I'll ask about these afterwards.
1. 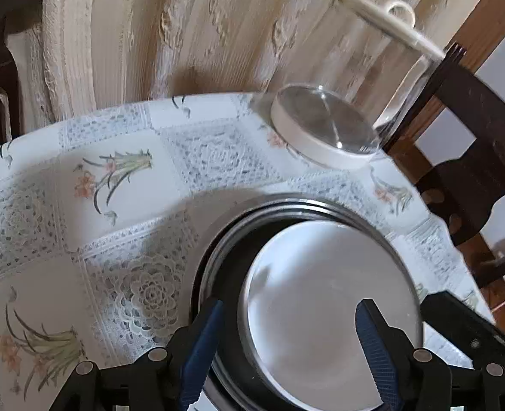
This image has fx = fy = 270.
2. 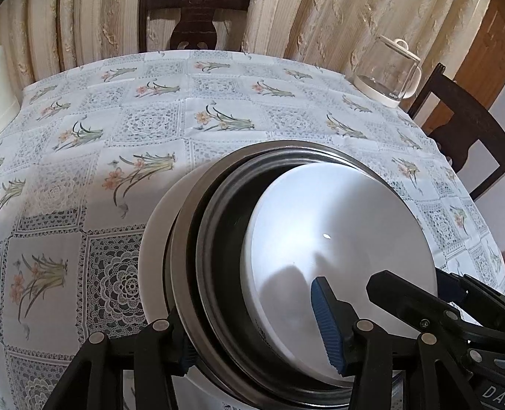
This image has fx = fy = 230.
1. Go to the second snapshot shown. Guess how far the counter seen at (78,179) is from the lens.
Roughly 7.5 inches
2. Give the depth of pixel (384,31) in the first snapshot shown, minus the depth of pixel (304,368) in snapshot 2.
4.7 inches
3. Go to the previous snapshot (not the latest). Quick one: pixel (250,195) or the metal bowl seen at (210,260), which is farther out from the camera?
Pixel (250,195)
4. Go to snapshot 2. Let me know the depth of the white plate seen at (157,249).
Roughly 5.3 inches
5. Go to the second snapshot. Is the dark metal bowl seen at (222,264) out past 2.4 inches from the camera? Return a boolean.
True
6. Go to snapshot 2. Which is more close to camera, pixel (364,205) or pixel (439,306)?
Pixel (439,306)
